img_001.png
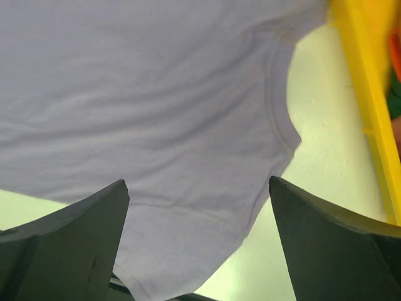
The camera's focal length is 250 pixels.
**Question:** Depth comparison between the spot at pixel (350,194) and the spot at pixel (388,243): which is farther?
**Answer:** The spot at pixel (350,194)

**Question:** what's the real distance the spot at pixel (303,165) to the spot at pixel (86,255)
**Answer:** 10.9in

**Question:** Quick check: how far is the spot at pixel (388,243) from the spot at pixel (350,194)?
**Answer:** 11.6in

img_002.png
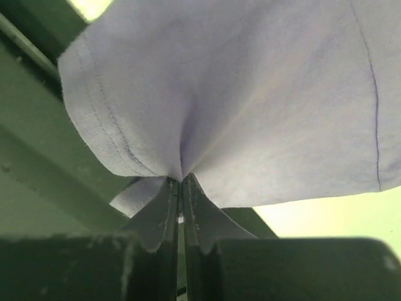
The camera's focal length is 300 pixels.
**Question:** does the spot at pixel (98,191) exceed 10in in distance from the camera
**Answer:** No

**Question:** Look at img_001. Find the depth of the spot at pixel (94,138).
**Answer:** 13.1in

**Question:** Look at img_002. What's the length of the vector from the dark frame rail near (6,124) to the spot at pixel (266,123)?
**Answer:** 5.6in

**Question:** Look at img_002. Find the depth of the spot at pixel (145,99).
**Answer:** 5.8in

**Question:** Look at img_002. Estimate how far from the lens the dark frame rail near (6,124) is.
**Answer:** 6.1in

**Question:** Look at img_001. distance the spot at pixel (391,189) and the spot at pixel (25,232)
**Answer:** 11.6in

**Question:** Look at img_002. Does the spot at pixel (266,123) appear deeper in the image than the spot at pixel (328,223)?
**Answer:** No

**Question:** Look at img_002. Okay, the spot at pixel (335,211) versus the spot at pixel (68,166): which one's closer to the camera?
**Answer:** The spot at pixel (68,166)

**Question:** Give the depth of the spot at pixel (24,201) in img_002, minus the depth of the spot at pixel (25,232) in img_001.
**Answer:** 4.5in

